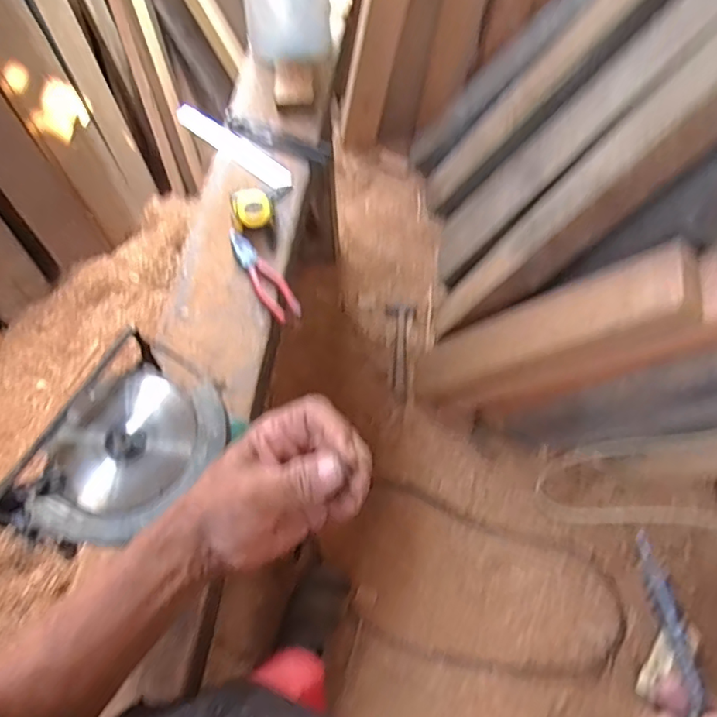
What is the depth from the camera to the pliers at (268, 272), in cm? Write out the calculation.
Edge pixels: (230, 228), (286, 320)
Real size across the view ~ 18.2 cm
Size in pixels = sqrt((286 - 230)**2 + (320 - 228)**2) = 108 px
Focal length ~ 570 px
Depth = focal length * real size / size in pixels = 570 * 18.2 / 108 = 96.1 cm
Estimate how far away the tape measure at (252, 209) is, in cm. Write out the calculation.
Edge pixels: (231, 209), (273, 209)
Real size across the view ~ 7.4 cm
Size in pixels = 273 - 231 = 42 px
Depth = focal length * real size / size in pixels = 570 * 7.4 / 42 = 100.4 cm
